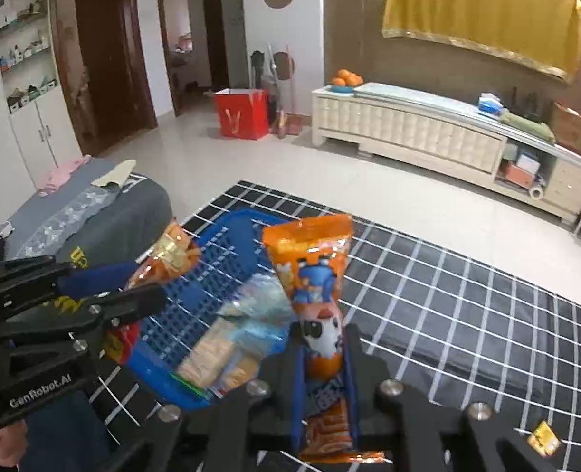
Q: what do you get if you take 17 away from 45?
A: it's 28
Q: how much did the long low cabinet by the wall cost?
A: there's no way to tell its price from the photo.
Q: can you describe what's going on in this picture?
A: it's a room with a pale shiny floor and a dark table covered in a white grid pattern. a black gripper is in the foreground with a shiny orange snack-style packet, and a blue container with more packaged items sits behind it. in the background there's a long low cabinet, a red box and some doorways.
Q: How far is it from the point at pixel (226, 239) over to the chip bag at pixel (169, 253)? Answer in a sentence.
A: The estimated distance from the chip bag at pixel (169, 253) to the point at pixel (226, 239) is 257 mm.
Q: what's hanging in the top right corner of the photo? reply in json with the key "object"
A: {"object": "yellow curtain"}
